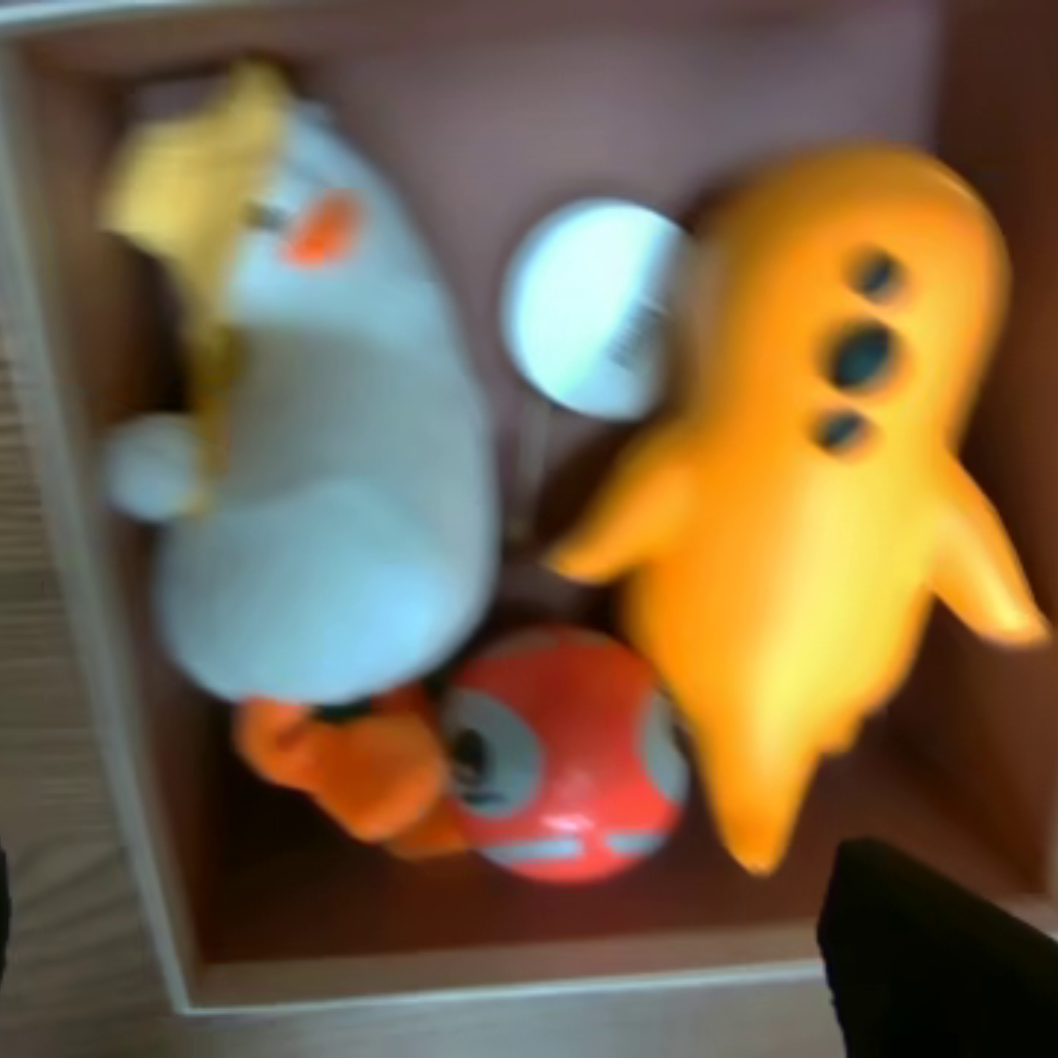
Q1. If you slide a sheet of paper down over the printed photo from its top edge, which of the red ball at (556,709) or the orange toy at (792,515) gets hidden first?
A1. The orange toy

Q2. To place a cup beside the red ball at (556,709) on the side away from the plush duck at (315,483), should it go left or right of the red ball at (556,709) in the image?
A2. Right

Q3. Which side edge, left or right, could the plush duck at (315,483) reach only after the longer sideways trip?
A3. Right

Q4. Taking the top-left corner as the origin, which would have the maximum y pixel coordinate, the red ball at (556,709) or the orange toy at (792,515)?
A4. The red ball

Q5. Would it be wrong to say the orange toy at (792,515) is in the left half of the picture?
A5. Yes

